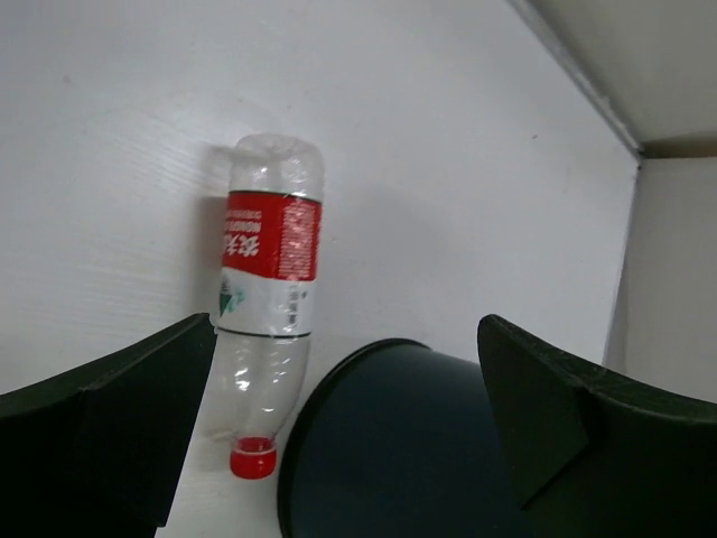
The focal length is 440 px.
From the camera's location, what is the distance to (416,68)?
41.4cm

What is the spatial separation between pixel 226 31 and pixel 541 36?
43.3cm

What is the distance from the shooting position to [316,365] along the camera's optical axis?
372 mm

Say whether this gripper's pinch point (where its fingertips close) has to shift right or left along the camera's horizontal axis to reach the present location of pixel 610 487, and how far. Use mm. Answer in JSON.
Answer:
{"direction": "right", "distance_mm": 46}

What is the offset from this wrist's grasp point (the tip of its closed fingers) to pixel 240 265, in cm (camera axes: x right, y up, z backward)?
(-6.8, 2.2, -11.7)

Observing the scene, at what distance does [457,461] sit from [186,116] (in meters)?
0.276

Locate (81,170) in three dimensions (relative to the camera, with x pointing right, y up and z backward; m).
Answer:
(-0.162, 0.060, -0.250)

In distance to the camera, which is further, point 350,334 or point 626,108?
point 626,108

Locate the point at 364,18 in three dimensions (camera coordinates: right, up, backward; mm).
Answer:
(3, 218, -370)

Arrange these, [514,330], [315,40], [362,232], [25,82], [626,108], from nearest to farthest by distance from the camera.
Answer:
[514,330], [25,82], [315,40], [362,232], [626,108]

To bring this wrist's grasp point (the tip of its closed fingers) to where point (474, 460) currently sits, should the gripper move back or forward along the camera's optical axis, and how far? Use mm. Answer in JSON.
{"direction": "forward", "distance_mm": 105}

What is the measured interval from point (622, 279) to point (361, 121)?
0.727 metres

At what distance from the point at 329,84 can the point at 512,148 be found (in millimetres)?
275

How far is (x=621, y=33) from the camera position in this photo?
1.909 feet

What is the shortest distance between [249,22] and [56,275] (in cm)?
20.9

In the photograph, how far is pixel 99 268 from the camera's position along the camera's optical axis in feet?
0.855

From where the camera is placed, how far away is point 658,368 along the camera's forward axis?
803mm

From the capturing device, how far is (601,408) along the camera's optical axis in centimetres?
7.3

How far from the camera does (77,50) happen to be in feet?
0.798

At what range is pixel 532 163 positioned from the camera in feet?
1.847

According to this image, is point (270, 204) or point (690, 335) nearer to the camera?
point (270, 204)

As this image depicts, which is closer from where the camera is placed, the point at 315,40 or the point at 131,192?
the point at 131,192

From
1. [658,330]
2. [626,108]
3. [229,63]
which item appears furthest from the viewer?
[658,330]

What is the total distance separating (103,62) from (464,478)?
0.319 m

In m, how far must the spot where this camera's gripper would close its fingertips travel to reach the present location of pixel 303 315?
0.144

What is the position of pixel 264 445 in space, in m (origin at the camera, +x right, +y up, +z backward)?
(-0.067, -0.118, -0.303)

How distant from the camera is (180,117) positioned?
0.282 metres
